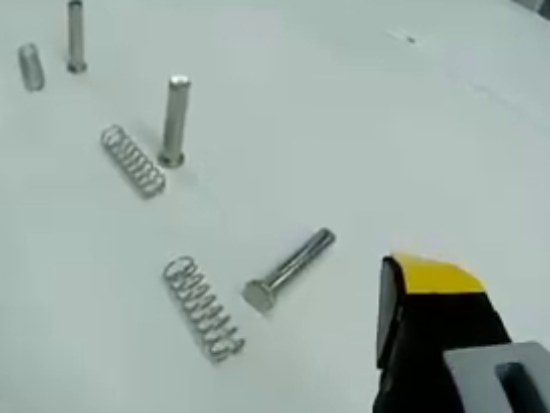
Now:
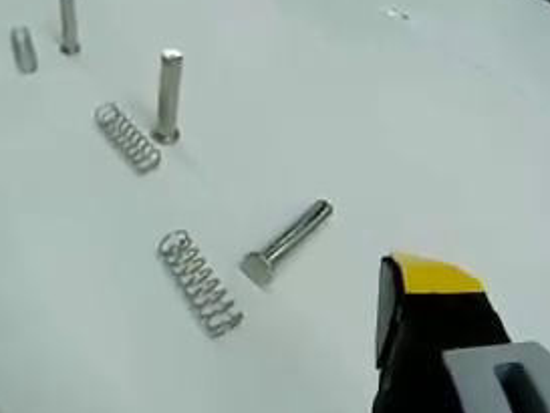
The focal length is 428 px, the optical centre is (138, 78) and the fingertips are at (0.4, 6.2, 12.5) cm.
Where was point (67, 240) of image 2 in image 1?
[71, 262]
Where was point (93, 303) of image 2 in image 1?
[97, 324]
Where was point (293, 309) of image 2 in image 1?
[293, 336]
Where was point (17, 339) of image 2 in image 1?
[18, 354]
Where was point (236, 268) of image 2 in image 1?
[239, 296]
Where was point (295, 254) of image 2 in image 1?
[296, 283]
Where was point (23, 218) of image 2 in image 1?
[27, 238]
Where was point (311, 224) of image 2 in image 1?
[313, 253]
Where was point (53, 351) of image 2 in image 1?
[55, 369]
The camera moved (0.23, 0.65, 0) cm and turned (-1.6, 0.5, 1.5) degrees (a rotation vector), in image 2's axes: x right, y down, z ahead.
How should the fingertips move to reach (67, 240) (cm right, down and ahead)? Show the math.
In image 1: (71, 262)
Lens distortion: too large to triangulate
Estimated depth ~ 19.1 cm
Right of the camera ~ -3.4 cm
Down from the camera ~ 7.7 cm
Offset = (right, down, depth) - fingertips = (-3.4, 7.7, 19.1) - (0.4, 6.2, 12.5) = (-3.8, 1.5, 6.6) cm
Would closing now pinch that exact spot? no
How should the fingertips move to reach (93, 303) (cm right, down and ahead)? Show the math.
In image 1: (97, 324)
Lens distortion: too large to triangulate
Estimated depth ~ 16.3 cm
Right of the camera ~ -1.9 cm
Down from the camera ~ 9.6 cm
Offset = (right, down, depth) - fingertips = (-1.9, 9.6, 16.3) - (0.4, 6.2, 12.5) = (-2.3, 3.4, 3.8) cm
Would closing now pinch that exact spot? no
